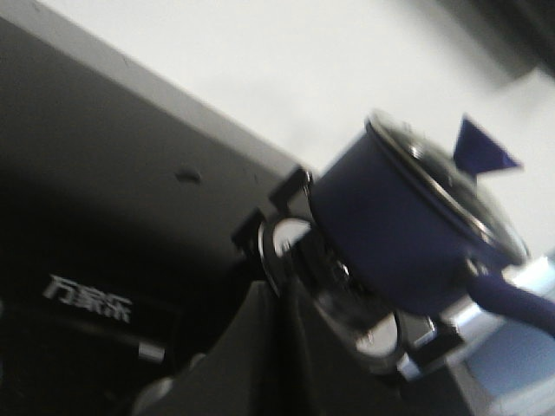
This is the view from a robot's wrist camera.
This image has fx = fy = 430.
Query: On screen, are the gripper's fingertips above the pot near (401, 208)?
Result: no
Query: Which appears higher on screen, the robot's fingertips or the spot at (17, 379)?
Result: the robot's fingertips
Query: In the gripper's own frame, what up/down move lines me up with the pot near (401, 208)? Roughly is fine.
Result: down by 4 cm
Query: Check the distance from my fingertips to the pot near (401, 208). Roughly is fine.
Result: 19 cm
